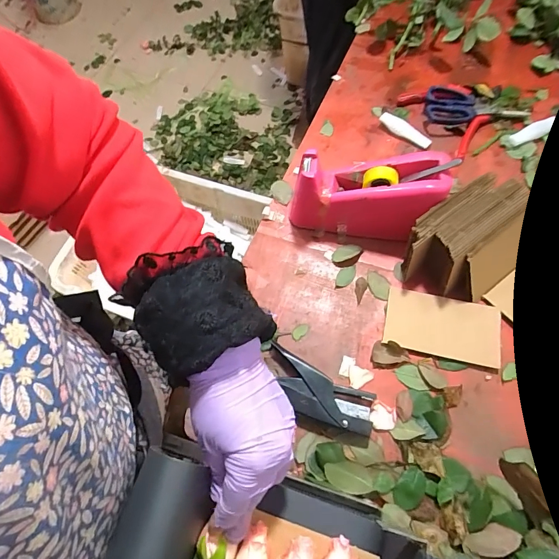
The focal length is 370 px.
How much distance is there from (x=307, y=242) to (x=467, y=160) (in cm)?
28.1

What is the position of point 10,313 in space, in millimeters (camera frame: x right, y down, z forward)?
(-115, 15, 159)

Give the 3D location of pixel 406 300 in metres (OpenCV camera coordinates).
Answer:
(0.166, 0.027, 0.488)

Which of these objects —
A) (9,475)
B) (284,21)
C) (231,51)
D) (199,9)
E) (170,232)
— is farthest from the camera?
(199,9)

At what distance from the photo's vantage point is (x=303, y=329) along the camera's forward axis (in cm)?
48.3

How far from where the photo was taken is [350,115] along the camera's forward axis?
2.078 feet

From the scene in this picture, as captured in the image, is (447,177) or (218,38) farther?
(218,38)

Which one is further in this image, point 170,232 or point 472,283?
point 472,283

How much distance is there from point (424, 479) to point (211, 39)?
2.31m

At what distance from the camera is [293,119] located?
5.508 ft

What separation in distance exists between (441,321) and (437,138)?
319mm

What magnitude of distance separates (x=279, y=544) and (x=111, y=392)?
0.19 meters

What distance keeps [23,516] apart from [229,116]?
1842mm

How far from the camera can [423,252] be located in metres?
0.46

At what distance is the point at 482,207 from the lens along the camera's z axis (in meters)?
0.45

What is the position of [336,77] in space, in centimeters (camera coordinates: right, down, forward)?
(10.3, -36.7, 67.6)

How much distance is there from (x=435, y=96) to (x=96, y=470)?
0.67 metres

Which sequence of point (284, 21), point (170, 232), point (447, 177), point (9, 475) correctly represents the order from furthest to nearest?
point (284, 21) > point (447, 177) > point (170, 232) > point (9, 475)

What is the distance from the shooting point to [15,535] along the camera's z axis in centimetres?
16.5

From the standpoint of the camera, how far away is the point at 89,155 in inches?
10.29

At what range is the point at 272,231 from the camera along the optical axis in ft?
1.82

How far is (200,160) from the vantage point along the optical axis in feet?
5.36

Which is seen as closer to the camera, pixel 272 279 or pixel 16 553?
pixel 16 553
